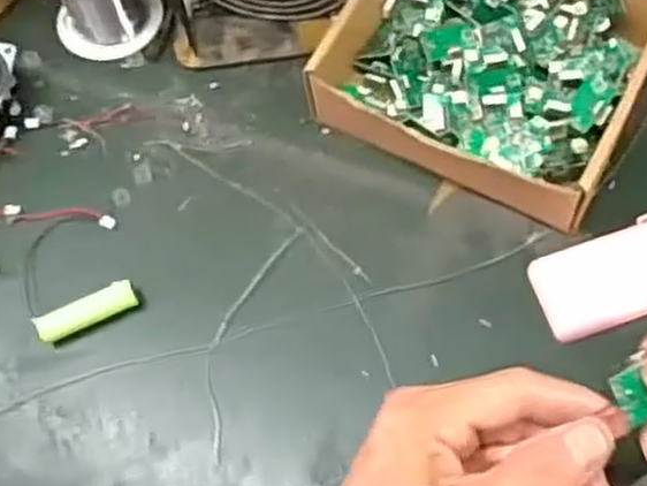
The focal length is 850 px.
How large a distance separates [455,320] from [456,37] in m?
0.162

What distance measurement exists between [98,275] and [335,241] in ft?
0.416

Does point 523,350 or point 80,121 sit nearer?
point 523,350

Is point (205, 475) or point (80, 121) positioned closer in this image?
point (205, 475)

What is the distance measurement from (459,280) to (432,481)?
6.40 inches

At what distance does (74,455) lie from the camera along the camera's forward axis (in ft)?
1.427

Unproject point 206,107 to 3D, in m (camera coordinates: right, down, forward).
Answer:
(-0.069, -0.080, 0.504)

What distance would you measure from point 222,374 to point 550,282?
17.4 centimetres

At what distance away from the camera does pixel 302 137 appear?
489mm

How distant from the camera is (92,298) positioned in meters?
0.454

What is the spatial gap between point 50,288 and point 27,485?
9.7cm

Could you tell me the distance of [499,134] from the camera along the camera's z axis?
0.448 m

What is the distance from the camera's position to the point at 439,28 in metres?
0.485

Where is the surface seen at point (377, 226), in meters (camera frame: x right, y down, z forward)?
(0.029, -0.009, 0.463)

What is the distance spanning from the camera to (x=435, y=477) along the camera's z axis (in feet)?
1.002

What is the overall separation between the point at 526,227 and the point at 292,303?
13.1cm

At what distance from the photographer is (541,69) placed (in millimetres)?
465

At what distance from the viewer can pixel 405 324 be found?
0.442 m

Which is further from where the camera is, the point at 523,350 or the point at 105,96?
the point at 105,96

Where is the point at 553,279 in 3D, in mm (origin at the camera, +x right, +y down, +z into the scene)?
(120, 19, 441)

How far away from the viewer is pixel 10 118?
1.661ft
